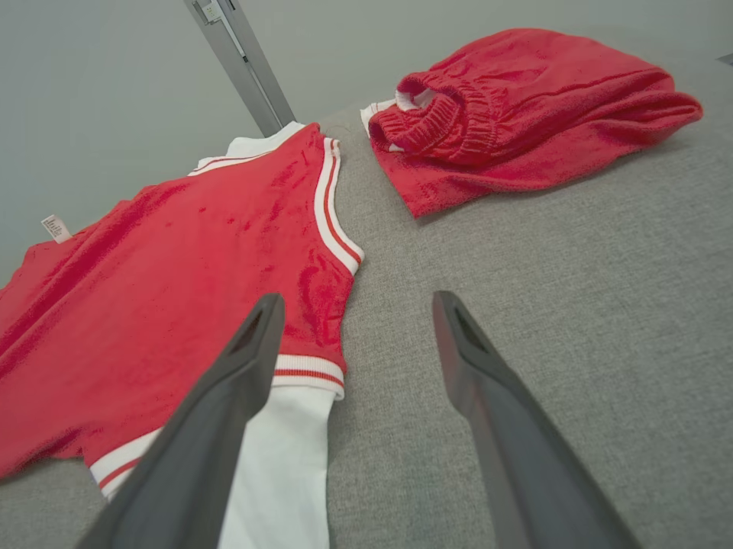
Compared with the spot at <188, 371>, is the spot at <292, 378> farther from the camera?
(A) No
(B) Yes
A
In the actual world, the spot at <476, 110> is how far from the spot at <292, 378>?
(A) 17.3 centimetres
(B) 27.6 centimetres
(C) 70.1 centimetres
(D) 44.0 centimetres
A
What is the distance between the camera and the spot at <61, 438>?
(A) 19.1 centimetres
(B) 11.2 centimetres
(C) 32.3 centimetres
A
